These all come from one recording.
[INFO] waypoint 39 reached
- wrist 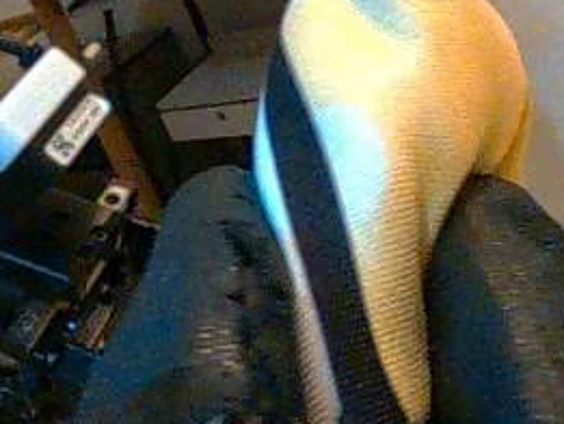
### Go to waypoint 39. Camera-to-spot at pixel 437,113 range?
8.0cm

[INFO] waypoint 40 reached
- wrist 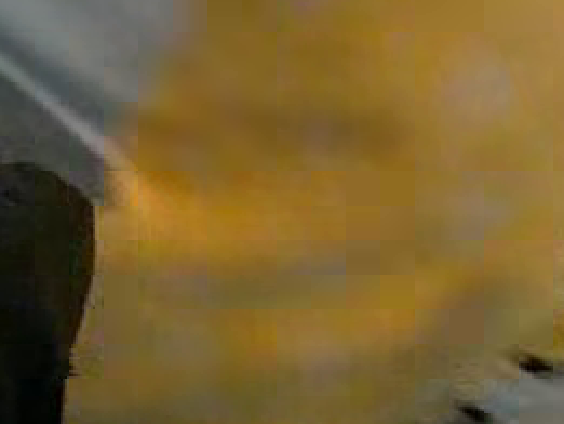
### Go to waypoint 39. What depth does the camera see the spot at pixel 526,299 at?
6.7cm

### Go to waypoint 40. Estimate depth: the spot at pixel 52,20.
22.4cm

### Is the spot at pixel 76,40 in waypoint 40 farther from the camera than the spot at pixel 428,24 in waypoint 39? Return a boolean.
true

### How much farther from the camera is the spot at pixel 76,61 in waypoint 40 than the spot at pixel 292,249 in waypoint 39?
15.9cm

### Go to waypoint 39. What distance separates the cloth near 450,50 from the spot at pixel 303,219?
2.3cm

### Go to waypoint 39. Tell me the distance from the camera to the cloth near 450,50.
8.4cm

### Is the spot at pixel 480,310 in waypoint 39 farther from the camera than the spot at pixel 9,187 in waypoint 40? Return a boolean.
false

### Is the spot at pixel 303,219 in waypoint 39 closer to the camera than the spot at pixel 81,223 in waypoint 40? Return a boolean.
true

